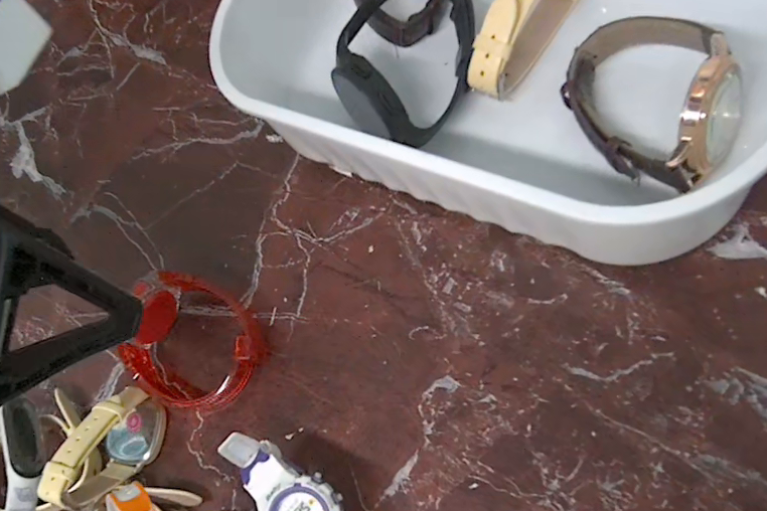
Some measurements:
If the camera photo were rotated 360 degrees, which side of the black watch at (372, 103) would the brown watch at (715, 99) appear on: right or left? Right
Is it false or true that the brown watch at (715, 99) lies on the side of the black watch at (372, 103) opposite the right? False
